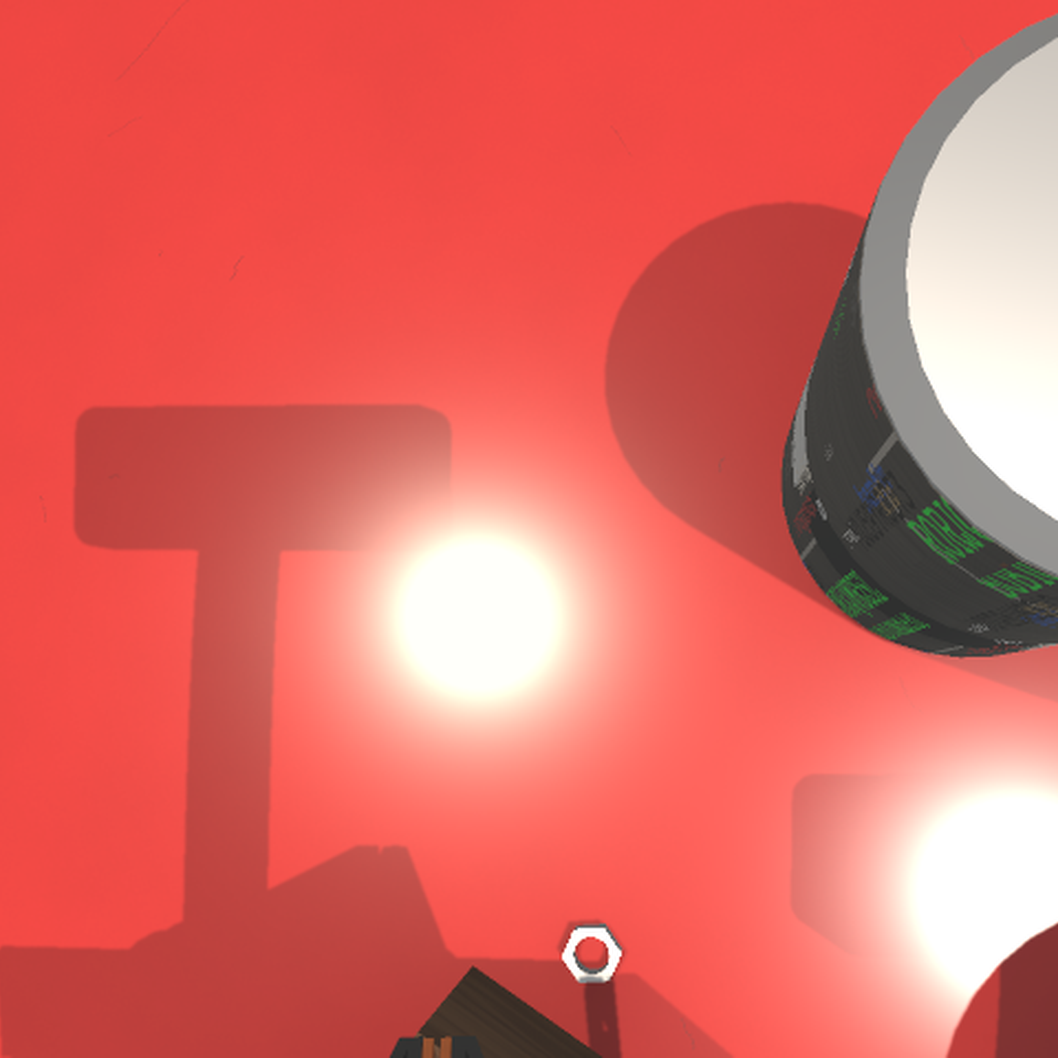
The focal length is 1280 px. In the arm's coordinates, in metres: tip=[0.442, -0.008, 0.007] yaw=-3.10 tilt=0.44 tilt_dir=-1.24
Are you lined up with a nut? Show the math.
Nut: at (585, 970)
Spot straight below the gripper: (527, 927)
Offset right in the picture ≈ 0.011 m
Offset up in the picture ≈ -0.007 m
Picture right, in the arm's axes = (cos(yaw), sin(yaw)) = (cos(-3.10), sin(-3.10)) = (-0.999, -0.042)
Picture up, in the arm's axes = (-sin(yaw), cos(yaw)) = (0.042, -0.999)
Move = offset right × picture right + offset up × picture up = 0.011 × (-0.999, -0.042) + (-0.007) × (0.042, -0.999) = (-0.011, 0.007) m
New position = tip + move = (0.442, -0.008) + (-0.011, 0.007) = (0.431, -0.001) m
Length of the move = √((-0.011)² + 0.007²) = 0.013 m
Lined up (within 0.02 m)? 0.013 < 0.02, so yes
